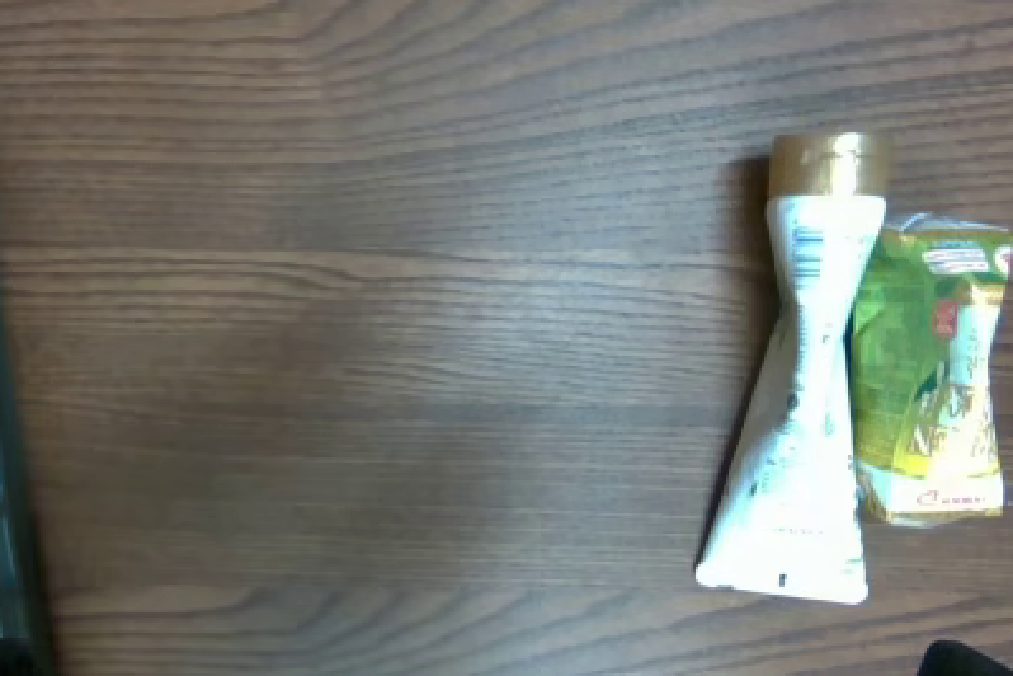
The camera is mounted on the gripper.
Query: If a robot asked for the rightmost of the packet located at [943, 257] and the tube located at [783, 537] picked the packet located at [943, 257], did it make a mistake?
Result: no
Query: Were the photo reflected across its horizontal midline, where would the barcode end up, left or right?
Result: right
Query: To push the packet located at [943, 257] away from the tube, which side of the packet located at [943, 257] does my hand go on, right or left, from the camera's view?
Result: left
Query: Trimming one side off the image so that the barcode is cut out, which side goes, the left or right?
Result: right
